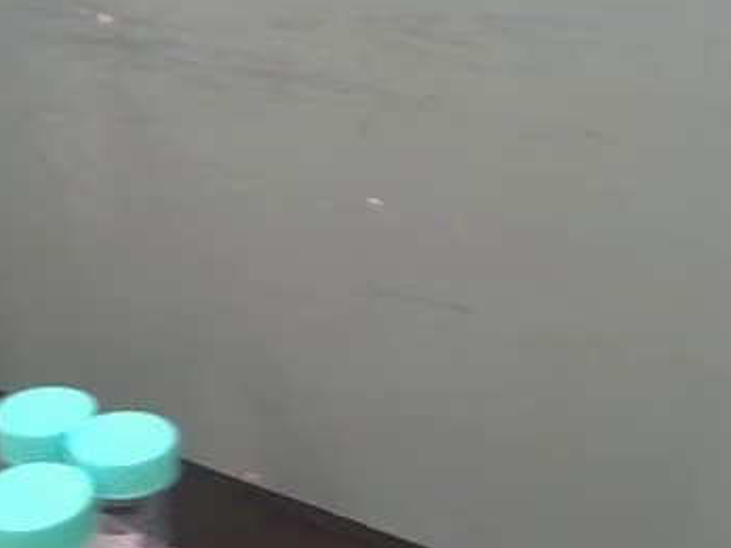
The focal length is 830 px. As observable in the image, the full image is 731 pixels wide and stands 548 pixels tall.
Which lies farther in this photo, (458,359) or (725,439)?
(458,359)

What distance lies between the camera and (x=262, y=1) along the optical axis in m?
0.766

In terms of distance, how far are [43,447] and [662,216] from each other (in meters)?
0.535

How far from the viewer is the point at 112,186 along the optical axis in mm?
911

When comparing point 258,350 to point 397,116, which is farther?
point 258,350

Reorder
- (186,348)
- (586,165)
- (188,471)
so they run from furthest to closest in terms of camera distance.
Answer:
(186,348) > (586,165) > (188,471)

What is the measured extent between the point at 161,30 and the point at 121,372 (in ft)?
1.344

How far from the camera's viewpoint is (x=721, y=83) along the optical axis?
0.614m

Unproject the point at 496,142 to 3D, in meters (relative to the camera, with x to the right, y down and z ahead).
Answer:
(0.110, -0.110, 0.708)

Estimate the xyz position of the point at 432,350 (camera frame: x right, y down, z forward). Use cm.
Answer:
(6.5, 7.5, 80.1)

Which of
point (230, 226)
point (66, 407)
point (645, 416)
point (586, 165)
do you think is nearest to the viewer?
point (66, 407)

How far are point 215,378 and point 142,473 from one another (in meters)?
0.689

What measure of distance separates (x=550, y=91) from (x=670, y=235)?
5.90 inches

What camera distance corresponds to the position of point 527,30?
2.189 feet

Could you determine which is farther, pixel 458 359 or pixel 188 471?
pixel 458 359

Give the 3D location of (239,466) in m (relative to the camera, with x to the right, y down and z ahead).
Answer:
(-0.149, 0.227, 0.965)

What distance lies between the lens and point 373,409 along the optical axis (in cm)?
85.4

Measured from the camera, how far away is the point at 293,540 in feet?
1.354

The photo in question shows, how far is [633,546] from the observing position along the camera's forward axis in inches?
30.75

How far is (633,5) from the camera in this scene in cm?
62.6

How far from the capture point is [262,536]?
413mm

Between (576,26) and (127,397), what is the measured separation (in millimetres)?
674

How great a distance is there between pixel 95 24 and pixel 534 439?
604 mm
